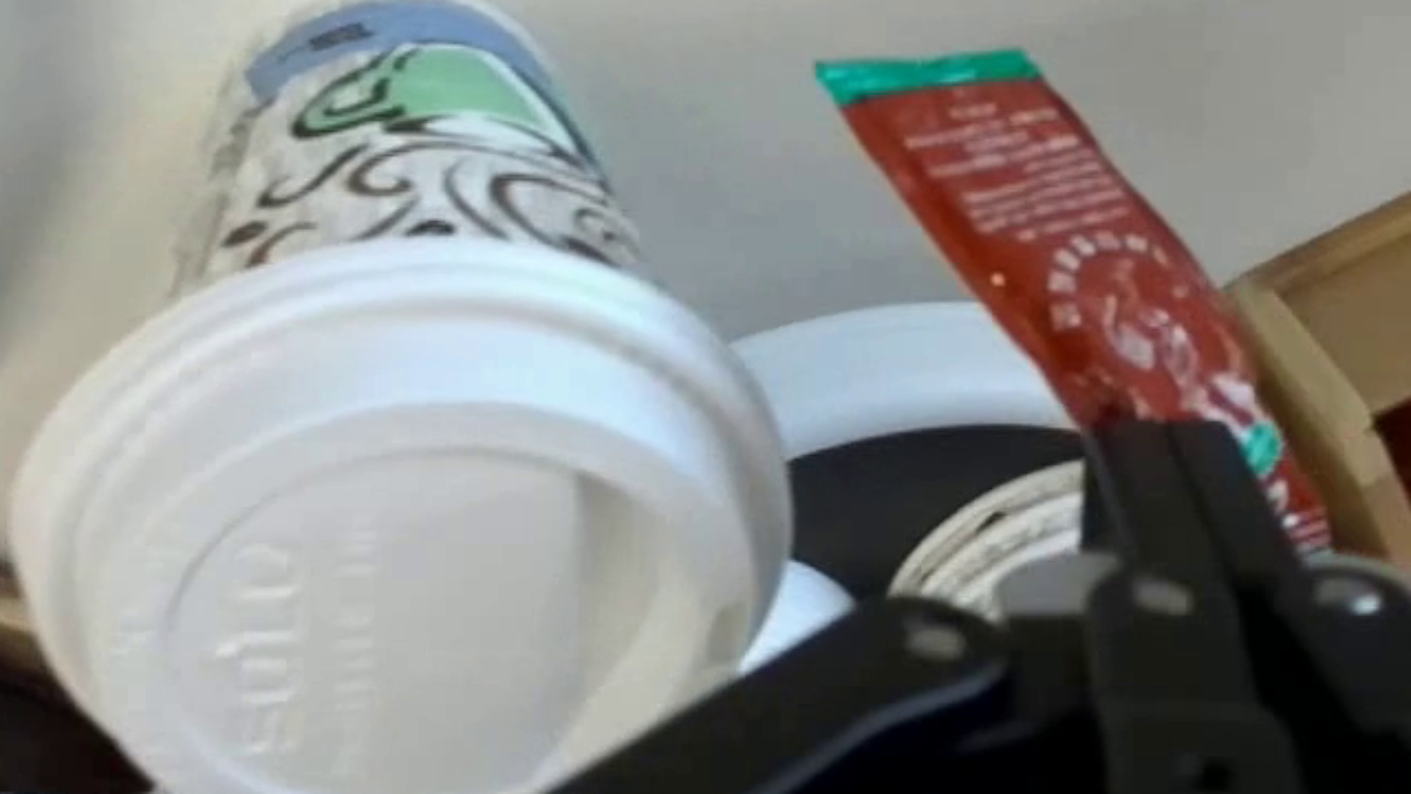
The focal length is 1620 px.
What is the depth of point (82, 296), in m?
0.287
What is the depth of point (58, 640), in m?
0.186
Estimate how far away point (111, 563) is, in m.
0.173
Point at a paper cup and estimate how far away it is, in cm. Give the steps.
Position in the image: (404, 501)
Opposite edges: (44, 651), (636, 263)
Size in the image = √((636 - 44)² + (651 - 263)²) = 708 px
Actual size ≈ 8.1 cm
Distance from the camera = focal length × actual size / size in the image = 1620 × 8.1 / 708 = 18.5 cm
